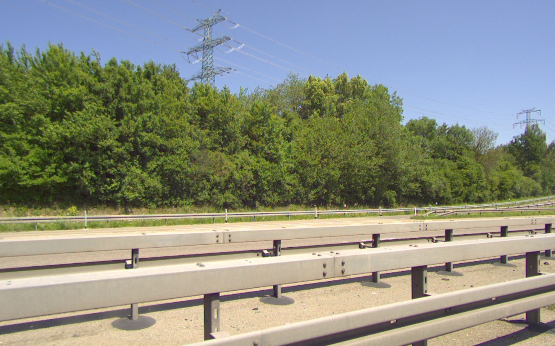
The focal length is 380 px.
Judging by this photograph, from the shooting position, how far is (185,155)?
31.4 m

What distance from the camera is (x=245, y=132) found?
40445mm

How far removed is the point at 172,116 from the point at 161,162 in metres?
4.33

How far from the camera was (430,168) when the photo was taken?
59.2 m

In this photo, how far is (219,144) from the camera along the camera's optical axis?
114 ft

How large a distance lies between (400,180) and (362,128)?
32.2 ft

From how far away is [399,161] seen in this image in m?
52.9

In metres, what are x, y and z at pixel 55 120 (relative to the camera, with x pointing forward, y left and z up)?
(25.44, 15.59, 3.59)

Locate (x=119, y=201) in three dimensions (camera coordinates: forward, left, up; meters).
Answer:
(28.37, 12.32, -2.09)

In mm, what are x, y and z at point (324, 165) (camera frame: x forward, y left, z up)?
(42030, -5091, 748)

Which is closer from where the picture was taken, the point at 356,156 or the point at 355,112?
the point at 356,156

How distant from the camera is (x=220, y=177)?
3435 cm

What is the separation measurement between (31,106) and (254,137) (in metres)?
21.1

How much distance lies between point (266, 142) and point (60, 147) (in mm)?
19655

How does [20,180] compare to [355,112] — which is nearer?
[20,180]

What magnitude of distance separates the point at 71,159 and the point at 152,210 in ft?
23.5

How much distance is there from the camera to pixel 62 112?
1098 inches

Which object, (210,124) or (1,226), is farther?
(210,124)

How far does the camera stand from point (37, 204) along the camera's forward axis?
24.3m

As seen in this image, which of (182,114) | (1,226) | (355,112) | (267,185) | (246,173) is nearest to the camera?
(1,226)

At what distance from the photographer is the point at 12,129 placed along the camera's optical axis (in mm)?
24476

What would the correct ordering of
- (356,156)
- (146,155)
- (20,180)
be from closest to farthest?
1. (20,180)
2. (146,155)
3. (356,156)

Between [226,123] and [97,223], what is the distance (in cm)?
1666
